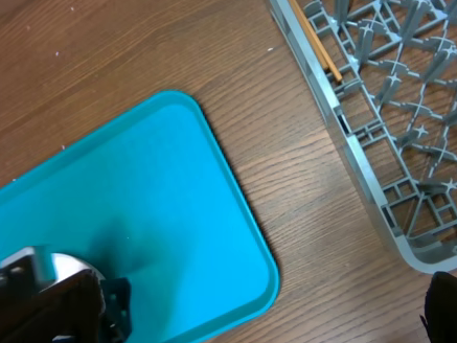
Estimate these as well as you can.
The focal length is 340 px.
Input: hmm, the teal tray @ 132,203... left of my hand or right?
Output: left
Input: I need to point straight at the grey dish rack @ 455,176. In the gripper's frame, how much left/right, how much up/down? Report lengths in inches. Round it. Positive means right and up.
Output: 8, -4
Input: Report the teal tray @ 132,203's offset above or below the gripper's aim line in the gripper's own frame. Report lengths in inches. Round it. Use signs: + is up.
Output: -6
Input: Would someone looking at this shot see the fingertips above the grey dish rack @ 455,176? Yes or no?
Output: No
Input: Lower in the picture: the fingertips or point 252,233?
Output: The fingertips
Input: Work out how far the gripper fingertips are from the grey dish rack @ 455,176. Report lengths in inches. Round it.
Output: 14
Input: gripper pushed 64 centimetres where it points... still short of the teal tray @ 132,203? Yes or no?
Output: No
